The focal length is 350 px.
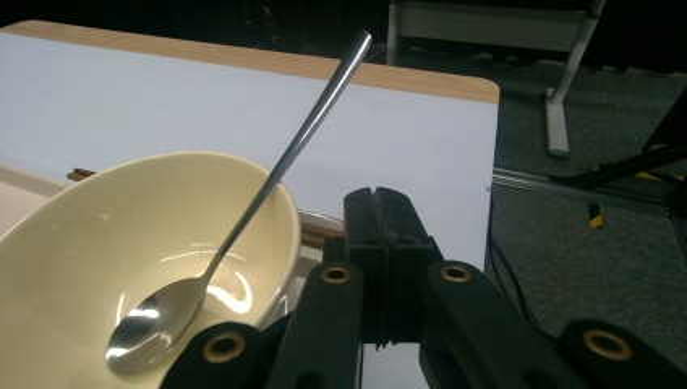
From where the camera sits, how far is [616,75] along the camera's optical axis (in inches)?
72.78

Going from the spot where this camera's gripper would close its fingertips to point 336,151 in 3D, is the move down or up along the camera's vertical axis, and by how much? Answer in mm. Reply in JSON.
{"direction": "up", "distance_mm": 45}

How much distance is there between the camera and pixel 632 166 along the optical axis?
1096mm

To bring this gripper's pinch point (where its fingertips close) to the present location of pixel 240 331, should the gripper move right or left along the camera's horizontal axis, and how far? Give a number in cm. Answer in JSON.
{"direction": "left", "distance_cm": 2.6}

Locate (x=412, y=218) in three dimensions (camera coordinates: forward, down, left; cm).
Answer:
(8.9, 0.6, -1.8)

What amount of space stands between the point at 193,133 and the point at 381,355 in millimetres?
249

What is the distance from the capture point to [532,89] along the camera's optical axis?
173.9cm

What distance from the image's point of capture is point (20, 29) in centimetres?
56.6

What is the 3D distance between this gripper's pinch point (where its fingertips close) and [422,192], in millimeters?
151

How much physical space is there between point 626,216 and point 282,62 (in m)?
1.233

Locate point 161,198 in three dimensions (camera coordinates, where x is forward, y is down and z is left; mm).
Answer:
(184, 2, 95)

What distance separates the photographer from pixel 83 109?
35.0 centimetres

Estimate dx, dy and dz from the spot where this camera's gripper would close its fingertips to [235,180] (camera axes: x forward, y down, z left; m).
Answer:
(0.065, -0.016, 0.063)

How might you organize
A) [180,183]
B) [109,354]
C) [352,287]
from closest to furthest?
1. [352,287]
2. [109,354]
3. [180,183]

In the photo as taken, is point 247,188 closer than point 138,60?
Yes

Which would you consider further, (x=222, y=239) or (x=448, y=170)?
(x=448, y=170)

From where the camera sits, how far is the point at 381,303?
8.0 centimetres

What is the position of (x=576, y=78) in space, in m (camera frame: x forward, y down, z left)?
(1.821, -0.611, -1.222)

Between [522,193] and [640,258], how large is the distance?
369mm

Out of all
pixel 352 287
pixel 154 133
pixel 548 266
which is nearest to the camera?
pixel 352 287

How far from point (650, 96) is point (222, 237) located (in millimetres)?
2204

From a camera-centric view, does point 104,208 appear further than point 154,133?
No

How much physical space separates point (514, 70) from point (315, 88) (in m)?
1.878

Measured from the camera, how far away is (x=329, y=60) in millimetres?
471

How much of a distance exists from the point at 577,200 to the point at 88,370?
4.544 feet

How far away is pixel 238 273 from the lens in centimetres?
20.1

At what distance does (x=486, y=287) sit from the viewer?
67mm
